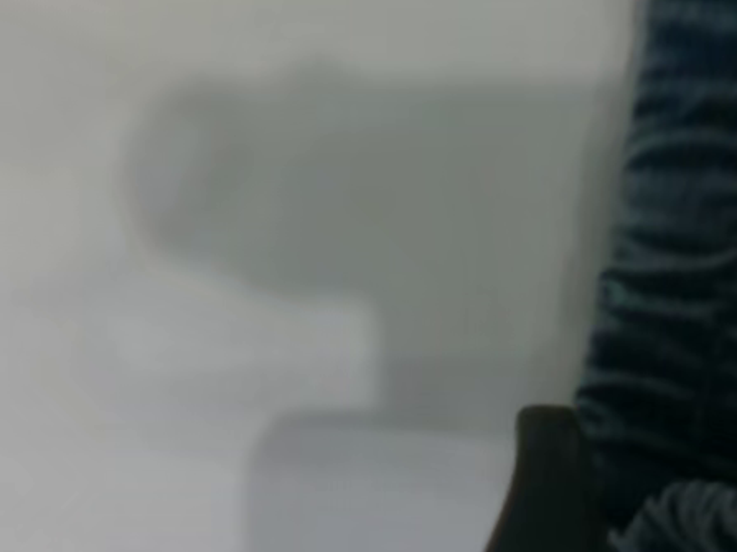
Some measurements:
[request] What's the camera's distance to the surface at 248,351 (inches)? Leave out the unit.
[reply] 5.5
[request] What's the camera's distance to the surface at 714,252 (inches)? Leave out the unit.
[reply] 4.9
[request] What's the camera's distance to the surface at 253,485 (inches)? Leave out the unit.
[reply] 5.5
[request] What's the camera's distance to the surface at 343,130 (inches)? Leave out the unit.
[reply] 5.5
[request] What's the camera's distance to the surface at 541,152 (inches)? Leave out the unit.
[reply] 5.5
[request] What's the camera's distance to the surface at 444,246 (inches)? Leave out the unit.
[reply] 5.5
